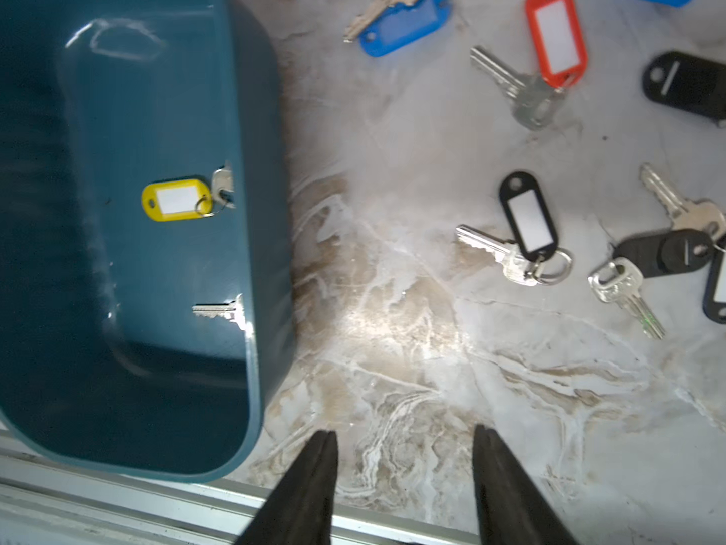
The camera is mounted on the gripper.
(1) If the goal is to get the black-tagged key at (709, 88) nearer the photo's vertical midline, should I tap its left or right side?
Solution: Right.
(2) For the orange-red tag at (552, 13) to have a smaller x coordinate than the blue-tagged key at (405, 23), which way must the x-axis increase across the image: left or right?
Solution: Left.
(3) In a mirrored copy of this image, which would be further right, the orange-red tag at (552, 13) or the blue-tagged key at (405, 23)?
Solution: The blue-tagged key.
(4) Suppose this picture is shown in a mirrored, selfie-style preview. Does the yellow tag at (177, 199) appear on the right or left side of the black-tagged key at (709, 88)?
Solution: Right.
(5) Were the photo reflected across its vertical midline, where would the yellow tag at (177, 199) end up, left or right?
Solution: Right.
